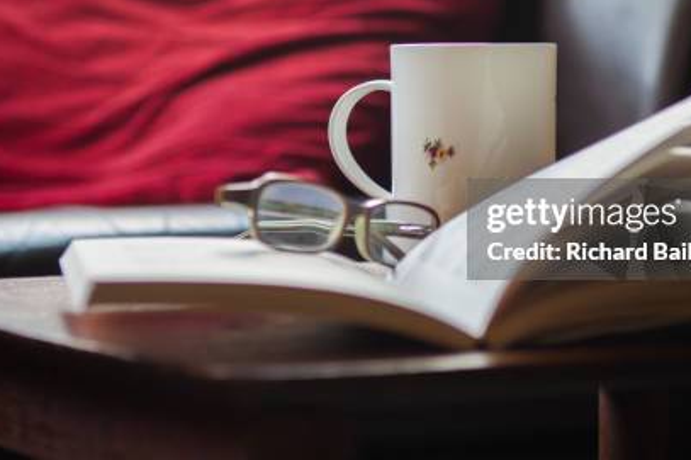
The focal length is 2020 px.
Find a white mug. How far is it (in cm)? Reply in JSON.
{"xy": [457, 119], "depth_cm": 102.0}
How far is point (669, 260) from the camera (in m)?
0.92
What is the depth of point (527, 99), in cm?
102.2
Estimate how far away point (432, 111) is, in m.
1.02
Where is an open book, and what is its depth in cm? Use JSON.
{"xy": [442, 258], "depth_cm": 89.8}
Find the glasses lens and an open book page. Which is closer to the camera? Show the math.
Glasses lens: at (297, 216), depth ≈ 93.6 cm
Open book page: at (247, 282), depth ≈ 81.3 cm
Depths: 81.3 < 93.6
Answer: open book page
